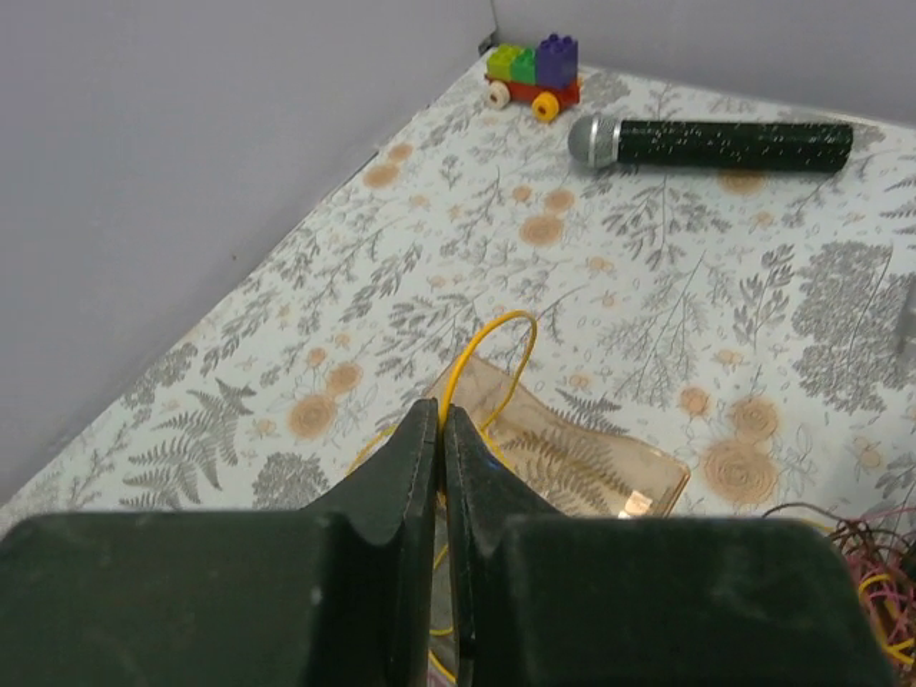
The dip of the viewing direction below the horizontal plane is 54 degrees.
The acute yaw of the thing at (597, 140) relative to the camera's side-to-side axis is 13 degrees.
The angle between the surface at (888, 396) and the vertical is 90 degrees.
